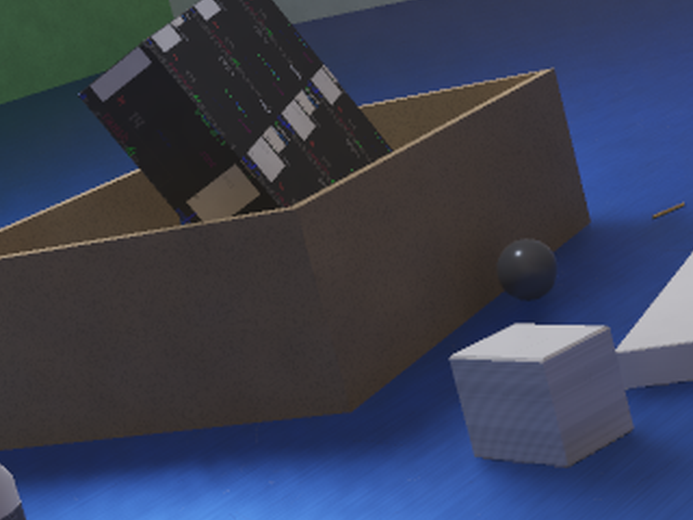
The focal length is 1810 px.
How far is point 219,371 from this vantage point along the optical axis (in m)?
1.057

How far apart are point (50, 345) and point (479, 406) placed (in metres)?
0.343

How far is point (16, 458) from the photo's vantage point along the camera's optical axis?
112.3cm

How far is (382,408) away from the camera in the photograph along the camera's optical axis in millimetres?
1015

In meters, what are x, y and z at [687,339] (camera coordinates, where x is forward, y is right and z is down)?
(0.910, 0.173, 0.040)

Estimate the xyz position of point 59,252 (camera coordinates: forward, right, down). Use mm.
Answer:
(1086, -169, -5)

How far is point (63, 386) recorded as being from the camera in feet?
3.655

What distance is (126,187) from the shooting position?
1.359 metres

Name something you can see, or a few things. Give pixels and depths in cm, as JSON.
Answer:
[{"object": "block", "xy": [542, 393], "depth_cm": 82.9}]

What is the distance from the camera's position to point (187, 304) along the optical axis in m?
1.054

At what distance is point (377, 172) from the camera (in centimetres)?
108.6

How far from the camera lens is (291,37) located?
52.01 inches
